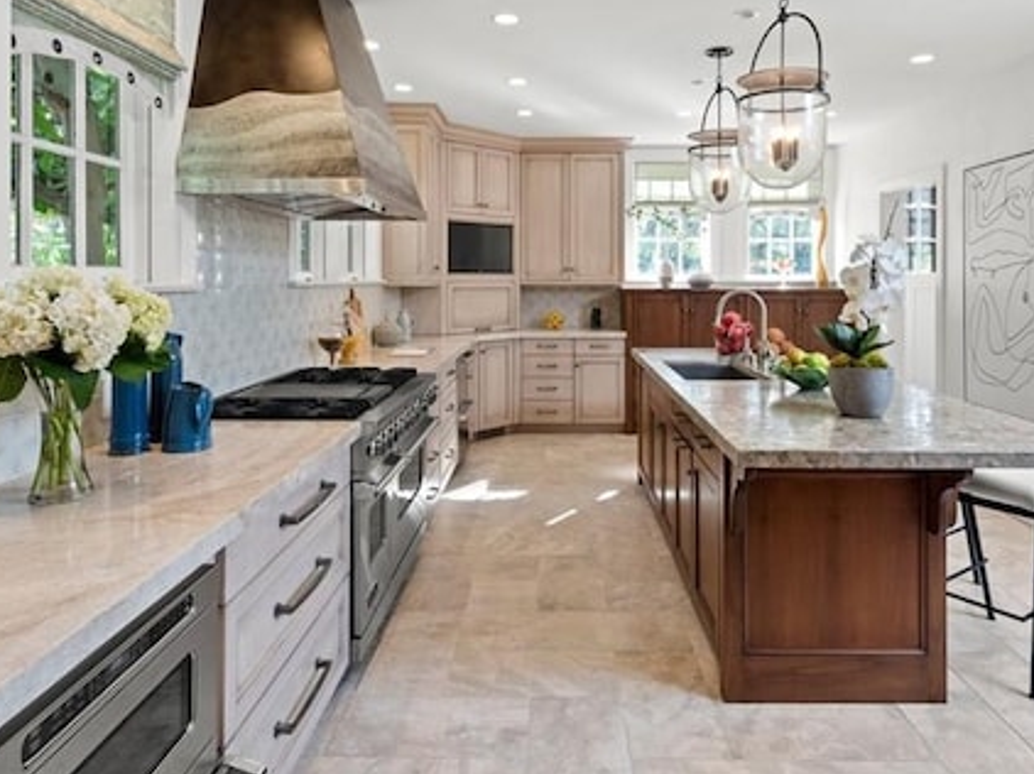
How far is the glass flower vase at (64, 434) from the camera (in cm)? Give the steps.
Edge pixels: (60, 380), (60, 502)
Physical size ≈ 25.0 cm
Size in the image = 502 - 380 = 122 px
Focal length ≈ 810 px
Depth = focal length · physical size / size in the image = 810 · 25.0 / 122 = 166.0 cm
